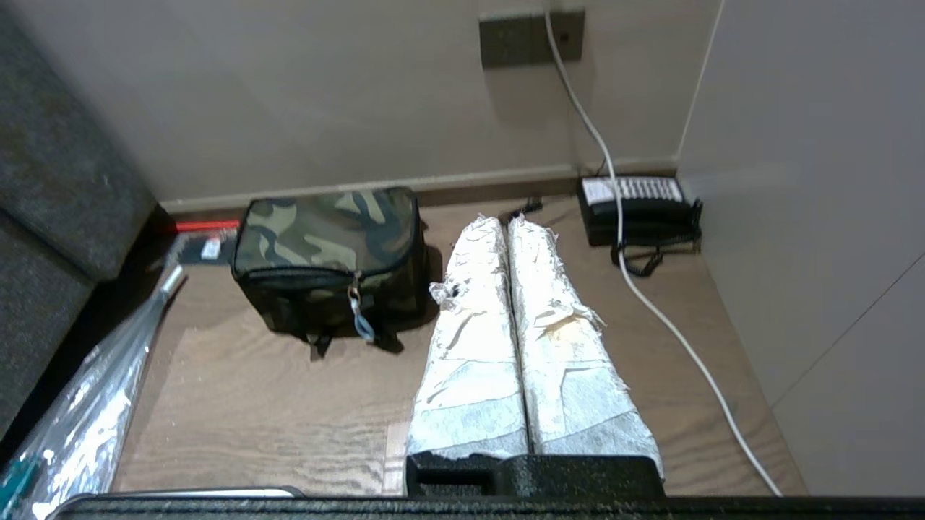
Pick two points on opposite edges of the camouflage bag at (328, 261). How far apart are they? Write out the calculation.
Physical span ~ 26.0 cm
Endpoints: (323, 194), (335, 334)
Span in the image = sqrt((335 - 323)**2 + (334 - 194)**2) = 141 px
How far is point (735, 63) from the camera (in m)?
0.736
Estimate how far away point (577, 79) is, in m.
0.850
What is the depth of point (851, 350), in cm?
54.8
